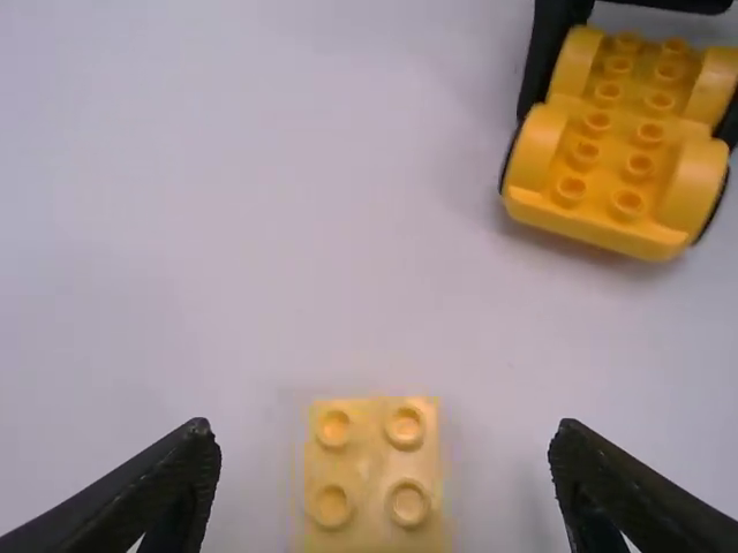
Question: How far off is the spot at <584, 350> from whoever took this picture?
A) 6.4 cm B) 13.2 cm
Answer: B) 13.2 cm

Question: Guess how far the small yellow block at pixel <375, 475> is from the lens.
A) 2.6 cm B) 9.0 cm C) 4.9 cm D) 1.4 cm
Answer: B) 9.0 cm

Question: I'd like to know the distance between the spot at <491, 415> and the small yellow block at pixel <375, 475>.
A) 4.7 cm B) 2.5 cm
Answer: A) 4.7 cm

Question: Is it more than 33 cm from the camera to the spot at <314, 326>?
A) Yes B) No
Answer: B) No

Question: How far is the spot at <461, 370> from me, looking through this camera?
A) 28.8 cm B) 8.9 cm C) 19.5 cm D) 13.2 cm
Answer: D) 13.2 cm

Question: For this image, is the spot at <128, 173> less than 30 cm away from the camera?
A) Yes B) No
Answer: A) Yes

